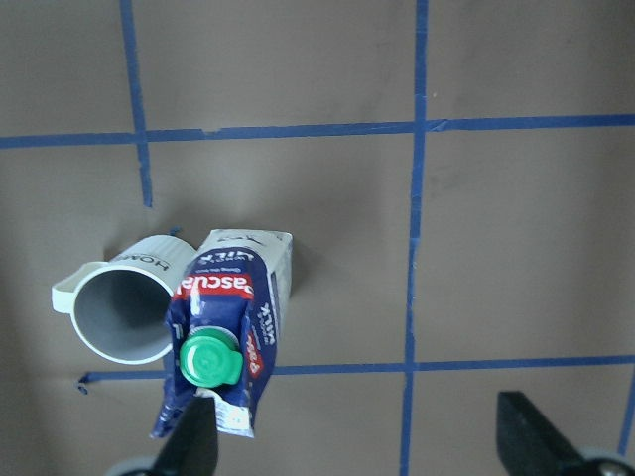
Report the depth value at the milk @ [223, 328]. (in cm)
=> roughly 25.8 centimetres
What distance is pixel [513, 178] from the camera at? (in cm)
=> roughly 41.7 centimetres
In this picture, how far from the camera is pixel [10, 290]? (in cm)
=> roughly 44.5 centimetres
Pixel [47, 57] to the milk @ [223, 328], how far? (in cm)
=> roughly 29.8 centimetres
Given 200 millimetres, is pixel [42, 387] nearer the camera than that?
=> no
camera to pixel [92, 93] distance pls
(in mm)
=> roughly 395 millimetres
